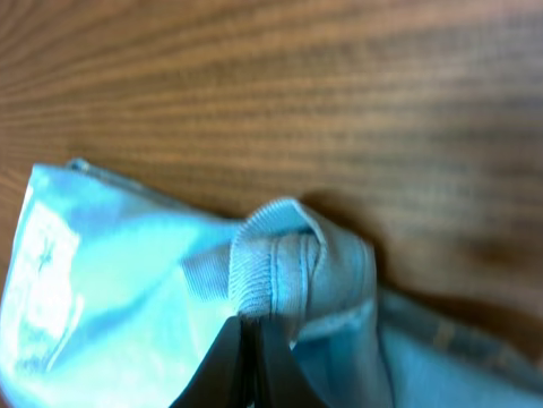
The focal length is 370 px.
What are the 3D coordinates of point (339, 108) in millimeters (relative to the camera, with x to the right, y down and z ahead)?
(24, -34, 130)

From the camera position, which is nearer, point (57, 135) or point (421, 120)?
point (421, 120)

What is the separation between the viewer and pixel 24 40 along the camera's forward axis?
0.737ft

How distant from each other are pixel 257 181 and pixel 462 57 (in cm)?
8.1

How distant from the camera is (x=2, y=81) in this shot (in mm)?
244

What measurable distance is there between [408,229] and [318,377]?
0.055 metres

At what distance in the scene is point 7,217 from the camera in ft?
0.855

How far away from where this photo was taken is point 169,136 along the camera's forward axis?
6.75 inches

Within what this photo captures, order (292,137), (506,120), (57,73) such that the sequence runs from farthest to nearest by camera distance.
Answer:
(57,73) > (292,137) > (506,120)

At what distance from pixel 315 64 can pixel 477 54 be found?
0.051 metres

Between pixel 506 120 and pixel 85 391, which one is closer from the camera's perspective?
pixel 506 120

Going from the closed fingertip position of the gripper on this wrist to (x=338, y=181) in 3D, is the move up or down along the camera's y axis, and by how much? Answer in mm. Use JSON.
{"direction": "up", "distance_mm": 42}

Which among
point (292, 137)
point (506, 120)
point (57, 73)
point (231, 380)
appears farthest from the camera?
point (57, 73)

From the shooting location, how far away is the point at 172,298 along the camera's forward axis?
0.134m

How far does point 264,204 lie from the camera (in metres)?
0.150

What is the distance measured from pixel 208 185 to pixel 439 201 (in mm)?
92

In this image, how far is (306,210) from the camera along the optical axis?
118 mm

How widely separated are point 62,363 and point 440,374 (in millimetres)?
149

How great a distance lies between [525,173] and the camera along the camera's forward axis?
0.350 feet

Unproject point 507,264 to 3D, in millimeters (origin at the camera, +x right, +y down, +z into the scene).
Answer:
(69, 18, 111)

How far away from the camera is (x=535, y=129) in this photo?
104 mm

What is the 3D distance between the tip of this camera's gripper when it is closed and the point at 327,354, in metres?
0.032

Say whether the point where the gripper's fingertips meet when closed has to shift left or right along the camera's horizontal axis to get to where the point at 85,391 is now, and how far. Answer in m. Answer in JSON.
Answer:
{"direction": "left", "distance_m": 0.073}

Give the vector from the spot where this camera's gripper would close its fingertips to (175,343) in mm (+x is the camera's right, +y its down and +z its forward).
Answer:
(-29, 16, 37)

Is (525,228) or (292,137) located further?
(292,137)

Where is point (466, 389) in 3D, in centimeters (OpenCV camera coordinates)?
(5.6, 5.3, 10.8)

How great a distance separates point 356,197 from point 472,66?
5.2 cm
